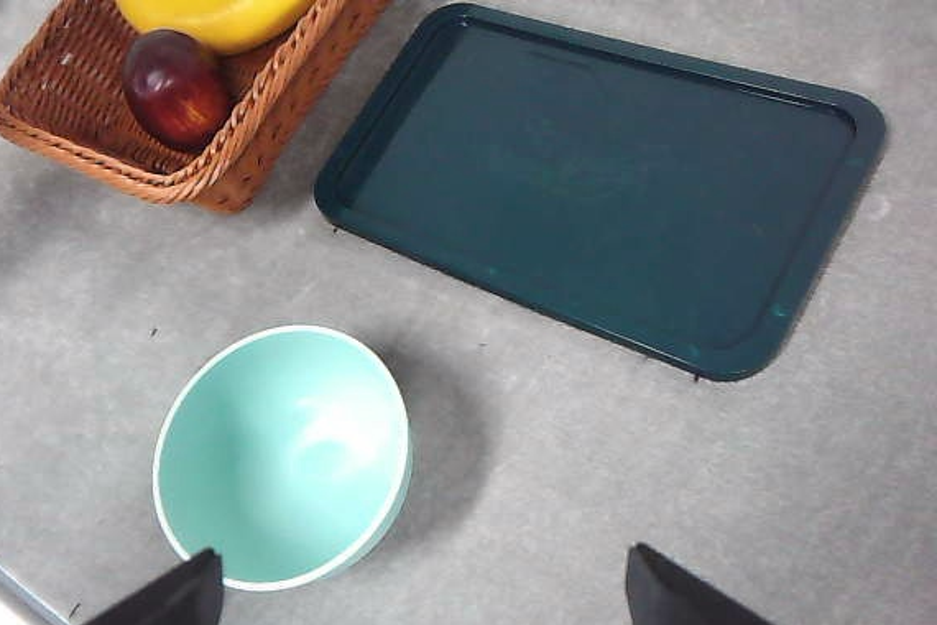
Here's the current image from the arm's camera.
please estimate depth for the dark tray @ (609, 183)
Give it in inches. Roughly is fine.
roughly 15in
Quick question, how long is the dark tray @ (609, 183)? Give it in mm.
roughly 275mm
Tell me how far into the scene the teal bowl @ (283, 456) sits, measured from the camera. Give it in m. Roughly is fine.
roughly 0.38m
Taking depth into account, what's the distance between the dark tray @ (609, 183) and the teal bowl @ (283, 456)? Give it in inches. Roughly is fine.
roughly 9in
